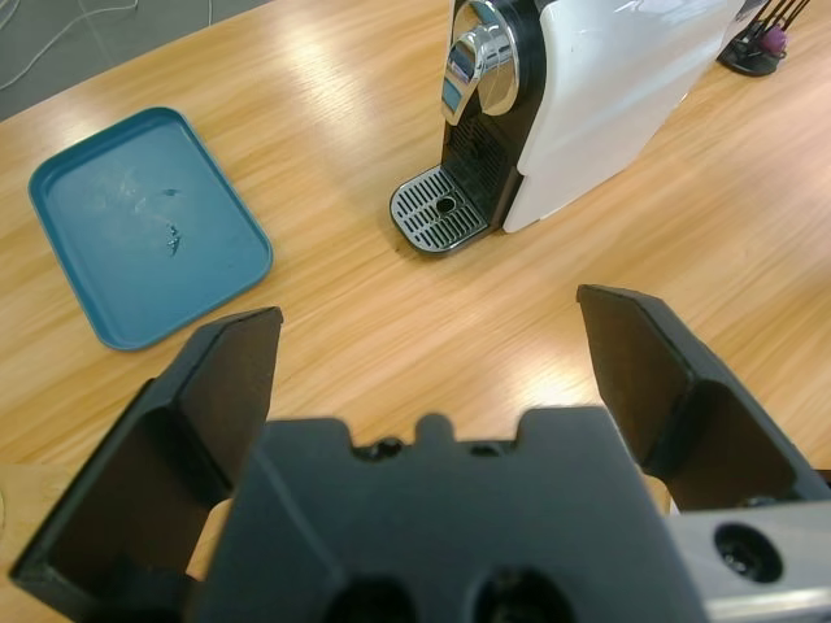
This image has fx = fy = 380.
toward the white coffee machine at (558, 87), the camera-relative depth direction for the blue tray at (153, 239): closer
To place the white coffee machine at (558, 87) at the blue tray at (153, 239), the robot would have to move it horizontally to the left in the image.
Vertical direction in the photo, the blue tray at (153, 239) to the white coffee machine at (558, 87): up.
